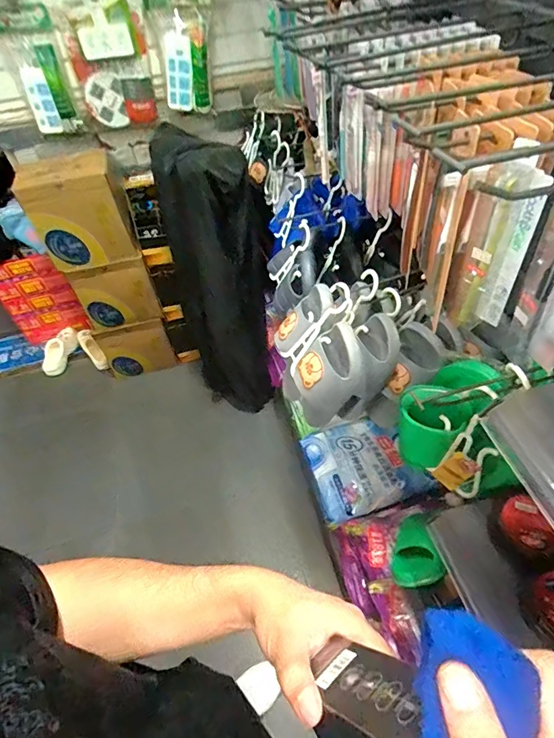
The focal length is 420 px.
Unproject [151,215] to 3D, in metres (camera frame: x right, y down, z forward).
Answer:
(-0.479, -0.586, 1.597)

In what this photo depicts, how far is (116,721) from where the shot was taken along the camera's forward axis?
0.836ft

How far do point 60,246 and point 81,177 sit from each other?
23.1cm

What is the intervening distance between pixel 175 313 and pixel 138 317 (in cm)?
15.5

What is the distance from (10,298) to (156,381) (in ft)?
2.42

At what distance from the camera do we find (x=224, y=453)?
201.4cm

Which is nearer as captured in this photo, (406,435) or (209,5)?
(406,435)

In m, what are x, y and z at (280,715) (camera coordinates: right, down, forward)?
(0.008, 0.905, 1.095)

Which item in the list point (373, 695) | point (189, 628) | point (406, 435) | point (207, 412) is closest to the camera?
point (373, 695)

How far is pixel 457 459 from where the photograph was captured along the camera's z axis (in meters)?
0.64

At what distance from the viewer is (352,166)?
73.8cm

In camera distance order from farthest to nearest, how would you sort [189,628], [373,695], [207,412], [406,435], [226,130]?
[207,412] > [226,130] > [406,435] > [189,628] > [373,695]

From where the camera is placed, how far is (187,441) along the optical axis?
80.21 inches

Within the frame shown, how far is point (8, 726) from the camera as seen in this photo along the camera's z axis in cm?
18.9

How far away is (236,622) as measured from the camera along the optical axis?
33.4cm

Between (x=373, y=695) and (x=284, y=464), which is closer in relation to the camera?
(x=373, y=695)

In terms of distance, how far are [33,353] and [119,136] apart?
1.14 m

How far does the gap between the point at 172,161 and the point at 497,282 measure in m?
0.95

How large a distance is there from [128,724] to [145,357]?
171.3 centimetres

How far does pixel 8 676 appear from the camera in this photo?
0.677 feet

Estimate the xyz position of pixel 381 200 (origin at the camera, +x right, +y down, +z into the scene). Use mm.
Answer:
(175, -282, 701)

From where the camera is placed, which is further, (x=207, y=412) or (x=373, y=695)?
(x=207, y=412)

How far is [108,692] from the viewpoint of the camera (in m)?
0.27
